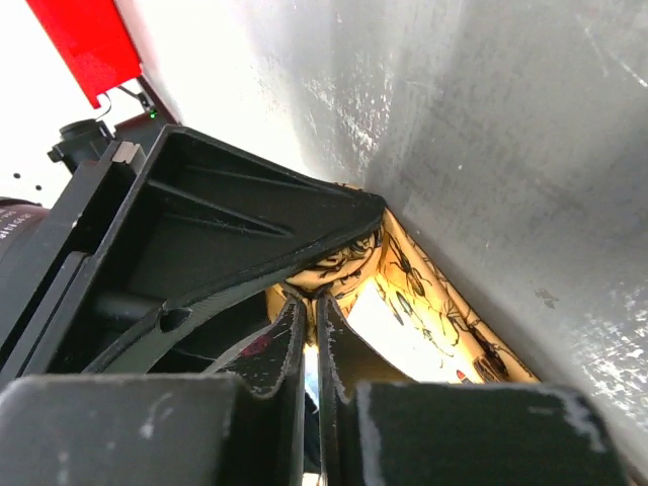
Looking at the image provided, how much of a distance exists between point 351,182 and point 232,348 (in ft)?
0.271

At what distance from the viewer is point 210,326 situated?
0.159 metres

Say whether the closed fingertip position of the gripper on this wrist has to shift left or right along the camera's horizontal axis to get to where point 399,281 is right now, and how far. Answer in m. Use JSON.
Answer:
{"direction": "right", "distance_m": 0.033}

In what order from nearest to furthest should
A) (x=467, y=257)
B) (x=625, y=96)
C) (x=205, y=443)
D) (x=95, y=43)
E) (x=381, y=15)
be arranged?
(x=205, y=443) < (x=625, y=96) < (x=381, y=15) < (x=467, y=257) < (x=95, y=43)

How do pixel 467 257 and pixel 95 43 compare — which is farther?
pixel 95 43

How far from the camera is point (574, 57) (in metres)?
0.065

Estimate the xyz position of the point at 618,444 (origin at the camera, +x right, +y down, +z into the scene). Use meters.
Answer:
(0.078, 0.052, 0.104)

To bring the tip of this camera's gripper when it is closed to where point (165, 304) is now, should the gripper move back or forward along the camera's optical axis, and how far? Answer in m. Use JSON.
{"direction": "back", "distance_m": 0.040}

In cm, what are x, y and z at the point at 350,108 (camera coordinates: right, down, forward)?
(0.9, -4.6, 13.2)

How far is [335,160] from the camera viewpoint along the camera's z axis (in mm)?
161

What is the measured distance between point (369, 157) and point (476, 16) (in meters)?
0.065

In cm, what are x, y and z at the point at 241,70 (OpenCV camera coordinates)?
(-4.2, -9.0, 20.1)

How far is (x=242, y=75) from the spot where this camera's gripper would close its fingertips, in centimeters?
12.8

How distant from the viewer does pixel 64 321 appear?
98 millimetres

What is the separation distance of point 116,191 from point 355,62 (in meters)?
0.090

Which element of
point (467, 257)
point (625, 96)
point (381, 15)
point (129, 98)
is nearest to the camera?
point (625, 96)

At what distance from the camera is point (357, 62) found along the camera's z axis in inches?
4.54

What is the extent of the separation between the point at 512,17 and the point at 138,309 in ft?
0.356

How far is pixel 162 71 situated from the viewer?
400 millimetres

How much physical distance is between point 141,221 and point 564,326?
122 mm

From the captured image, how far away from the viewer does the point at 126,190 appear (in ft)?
0.460

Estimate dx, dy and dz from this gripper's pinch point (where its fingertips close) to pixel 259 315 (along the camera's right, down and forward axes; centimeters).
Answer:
(-2.3, 0.8, 1.5)

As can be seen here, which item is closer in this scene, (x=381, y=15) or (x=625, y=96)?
(x=625, y=96)

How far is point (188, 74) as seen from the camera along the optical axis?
1.002 feet

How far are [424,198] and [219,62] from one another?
0.546 feet

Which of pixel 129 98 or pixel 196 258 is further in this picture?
pixel 129 98

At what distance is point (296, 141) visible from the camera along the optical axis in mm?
188
